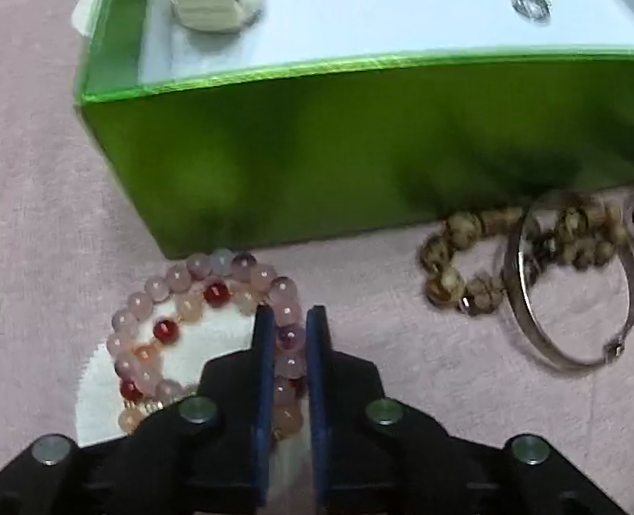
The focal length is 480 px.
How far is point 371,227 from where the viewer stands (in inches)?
5.86

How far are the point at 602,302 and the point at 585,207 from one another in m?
0.034

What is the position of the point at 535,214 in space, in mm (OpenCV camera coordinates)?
(77, -13, 155)

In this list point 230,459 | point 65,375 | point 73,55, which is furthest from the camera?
point 73,55

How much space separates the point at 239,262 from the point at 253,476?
82mm

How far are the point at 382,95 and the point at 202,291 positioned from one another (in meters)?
0.080

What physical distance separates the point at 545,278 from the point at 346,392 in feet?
0.303

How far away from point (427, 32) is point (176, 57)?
0.114 meters

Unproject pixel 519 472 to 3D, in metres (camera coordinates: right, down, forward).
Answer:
(0.033, 0.036, 0.068)

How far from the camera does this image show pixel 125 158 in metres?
0.099

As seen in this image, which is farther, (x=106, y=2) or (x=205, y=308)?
(x=205, y=308)

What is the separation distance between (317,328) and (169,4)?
16.0 cm

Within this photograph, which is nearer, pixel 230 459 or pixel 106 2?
pixel 230 459

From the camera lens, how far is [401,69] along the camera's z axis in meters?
0.088

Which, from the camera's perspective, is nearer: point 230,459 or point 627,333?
point 230,459

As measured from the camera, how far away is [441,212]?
14.8cm

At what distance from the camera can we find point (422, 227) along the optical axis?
0.155m

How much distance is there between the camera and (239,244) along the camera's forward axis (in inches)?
5.68

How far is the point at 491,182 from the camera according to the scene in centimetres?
13.6

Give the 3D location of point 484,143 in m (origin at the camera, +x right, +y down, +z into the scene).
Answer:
(0.045, -0.029, 0.117)

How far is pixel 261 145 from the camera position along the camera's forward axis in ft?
0.337

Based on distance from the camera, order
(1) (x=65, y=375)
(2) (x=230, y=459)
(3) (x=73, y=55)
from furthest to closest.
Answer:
(3) (x=73, y=55)
(1) (x=65, y=375)
(2) (x=230, y=459)

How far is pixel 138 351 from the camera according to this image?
133 millimetres
